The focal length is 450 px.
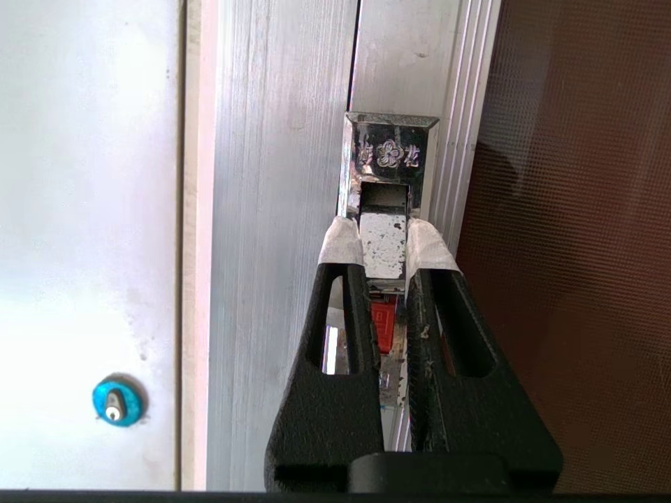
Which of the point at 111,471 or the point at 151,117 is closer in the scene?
the point at 151,117

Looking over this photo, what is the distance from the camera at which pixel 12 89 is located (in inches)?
13.65

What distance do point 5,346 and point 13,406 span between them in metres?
0.07

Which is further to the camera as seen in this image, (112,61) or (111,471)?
(111,471)

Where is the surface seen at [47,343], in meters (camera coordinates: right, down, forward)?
(-0.263, 0.084, 0.414)

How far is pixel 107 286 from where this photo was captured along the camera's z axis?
389 mm

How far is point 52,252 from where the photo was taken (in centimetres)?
38.6

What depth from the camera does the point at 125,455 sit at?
17.46 inches

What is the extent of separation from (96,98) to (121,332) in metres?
0.20

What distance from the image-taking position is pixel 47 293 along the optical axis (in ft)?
1.31

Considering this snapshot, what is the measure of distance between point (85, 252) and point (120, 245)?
0.110 ft

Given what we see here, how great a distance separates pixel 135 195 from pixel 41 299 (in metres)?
0.14

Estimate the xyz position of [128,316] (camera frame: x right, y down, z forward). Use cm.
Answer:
(-17.8, 5.6, 39.3)

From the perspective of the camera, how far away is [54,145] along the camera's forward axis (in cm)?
35.7

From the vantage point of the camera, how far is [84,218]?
0.37 m

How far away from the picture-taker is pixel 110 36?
12.74 inches

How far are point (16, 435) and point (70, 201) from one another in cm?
25.8

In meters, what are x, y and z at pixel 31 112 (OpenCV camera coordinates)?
(-0.234, -0.107, 0.351)

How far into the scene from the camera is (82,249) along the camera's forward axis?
0.38 metres

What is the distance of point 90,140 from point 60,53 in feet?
0.21
